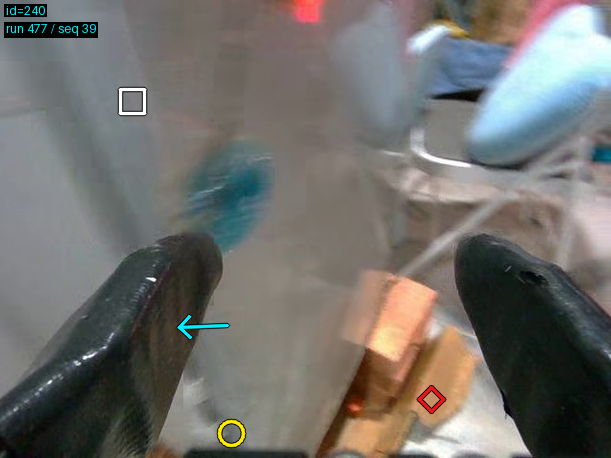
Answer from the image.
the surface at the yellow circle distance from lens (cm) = 35.7
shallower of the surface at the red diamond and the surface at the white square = surface at the white square
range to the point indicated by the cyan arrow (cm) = 7.9
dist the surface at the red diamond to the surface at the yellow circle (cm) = 57.0
